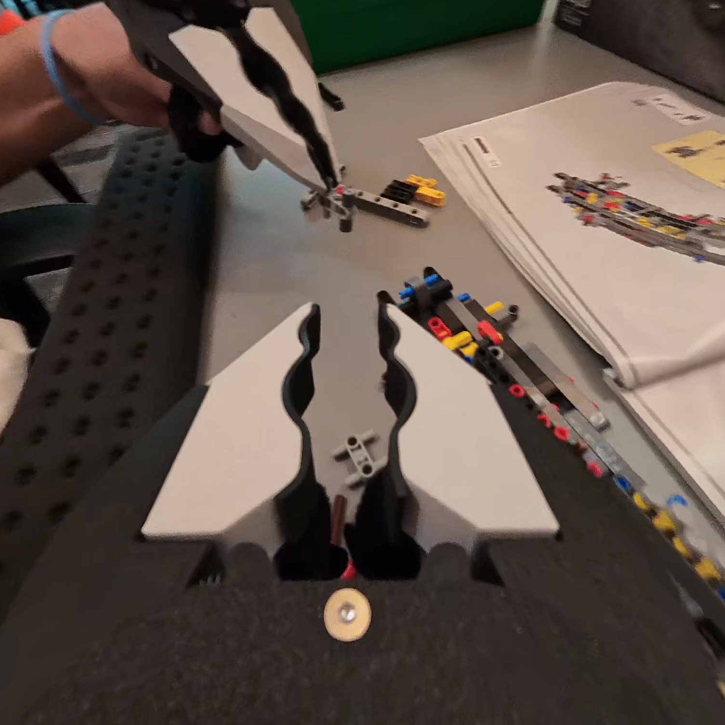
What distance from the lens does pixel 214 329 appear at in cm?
25.3

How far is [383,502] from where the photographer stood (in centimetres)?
18.4

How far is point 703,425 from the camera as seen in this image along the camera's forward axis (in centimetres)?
18.3

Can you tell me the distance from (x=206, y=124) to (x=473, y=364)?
0.196 m

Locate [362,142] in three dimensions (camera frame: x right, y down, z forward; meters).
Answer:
(0.000, -0.202, 0.347)

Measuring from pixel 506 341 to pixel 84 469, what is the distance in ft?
0.732

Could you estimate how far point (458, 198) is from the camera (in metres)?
0.292

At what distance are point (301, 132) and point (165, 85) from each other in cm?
9.3

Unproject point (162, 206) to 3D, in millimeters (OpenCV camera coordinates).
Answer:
(-156, -122, 293)

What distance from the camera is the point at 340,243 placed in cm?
28.2

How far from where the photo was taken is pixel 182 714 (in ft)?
0.141

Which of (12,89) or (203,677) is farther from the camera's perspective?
(12,89)

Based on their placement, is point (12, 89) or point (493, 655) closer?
point (493, 655)

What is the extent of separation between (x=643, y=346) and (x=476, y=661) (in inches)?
7.84

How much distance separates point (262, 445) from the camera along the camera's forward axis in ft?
0.258

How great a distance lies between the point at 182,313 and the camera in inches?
9.44

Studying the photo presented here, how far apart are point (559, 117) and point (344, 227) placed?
249 mm

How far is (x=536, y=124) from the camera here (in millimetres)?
327

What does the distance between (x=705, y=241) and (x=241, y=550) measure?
28.9cm

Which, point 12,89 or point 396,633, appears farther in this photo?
point 12,89

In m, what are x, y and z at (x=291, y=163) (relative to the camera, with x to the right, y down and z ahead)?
(-0.038, -0.107, 0.202)
